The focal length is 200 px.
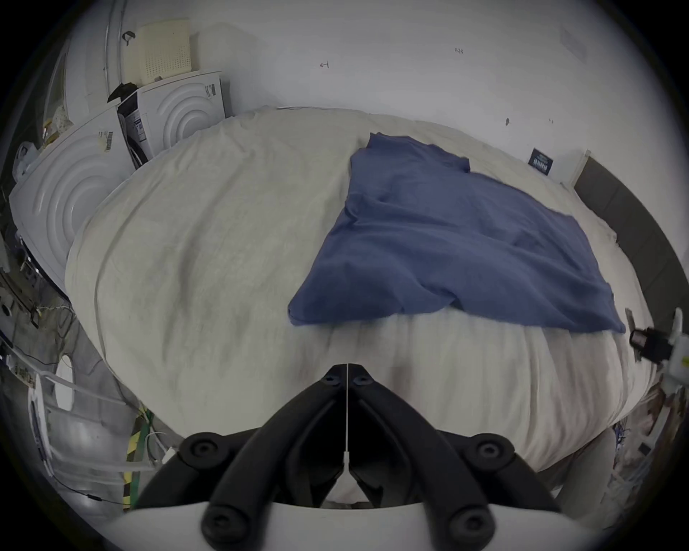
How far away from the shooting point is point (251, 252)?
19.2 cm

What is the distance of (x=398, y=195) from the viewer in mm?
247

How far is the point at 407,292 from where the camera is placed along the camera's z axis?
14.9cm

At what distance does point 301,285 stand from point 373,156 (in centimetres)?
27.4

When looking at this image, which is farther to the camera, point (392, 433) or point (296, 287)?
point (296, 287)

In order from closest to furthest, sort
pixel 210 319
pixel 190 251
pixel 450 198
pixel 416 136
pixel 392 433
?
pixel 392 433
pixel 210 319
pixel 190 251
pixel 450 198
pixel 416 136

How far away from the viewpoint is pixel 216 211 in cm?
23.2

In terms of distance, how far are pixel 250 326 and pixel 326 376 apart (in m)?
0.086

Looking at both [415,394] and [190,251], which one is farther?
[190,251]

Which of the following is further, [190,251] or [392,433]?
[190,251]

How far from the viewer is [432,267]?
6.26 inches

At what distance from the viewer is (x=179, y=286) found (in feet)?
0.538

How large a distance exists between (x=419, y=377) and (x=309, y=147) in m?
0.426

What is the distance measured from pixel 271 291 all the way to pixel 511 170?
77.7cm

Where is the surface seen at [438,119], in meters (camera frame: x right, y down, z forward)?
(0.477, -0.795, 0.769)

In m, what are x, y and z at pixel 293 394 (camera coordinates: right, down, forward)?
(-0.036, 0.082, 0.124)

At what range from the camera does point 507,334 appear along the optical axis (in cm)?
15.4

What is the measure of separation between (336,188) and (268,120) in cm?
60.5

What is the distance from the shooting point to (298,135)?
1.377 ft

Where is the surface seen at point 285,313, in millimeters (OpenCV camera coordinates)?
(-48, 30, 158)

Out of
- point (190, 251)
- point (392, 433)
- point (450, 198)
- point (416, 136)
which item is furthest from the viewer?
point (416, 136)

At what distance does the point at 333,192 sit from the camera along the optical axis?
25.6 centimetres

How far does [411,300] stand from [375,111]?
3.590ft
